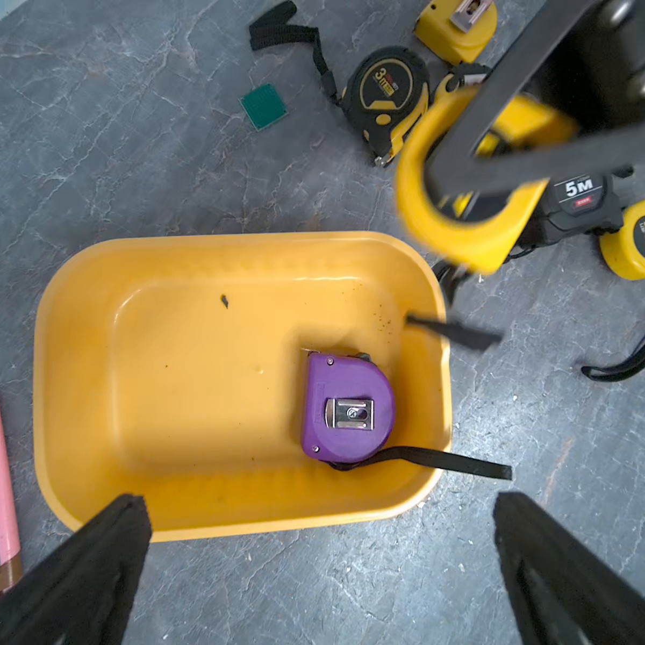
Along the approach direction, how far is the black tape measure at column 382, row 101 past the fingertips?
Approximately 24.5 centimetres.

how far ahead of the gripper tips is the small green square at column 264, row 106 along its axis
Approximately 26.8 centimetres.

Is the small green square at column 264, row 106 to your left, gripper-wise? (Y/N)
Y.

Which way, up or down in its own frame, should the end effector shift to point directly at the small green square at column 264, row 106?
Up.

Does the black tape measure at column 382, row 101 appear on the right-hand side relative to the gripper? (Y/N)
Y.

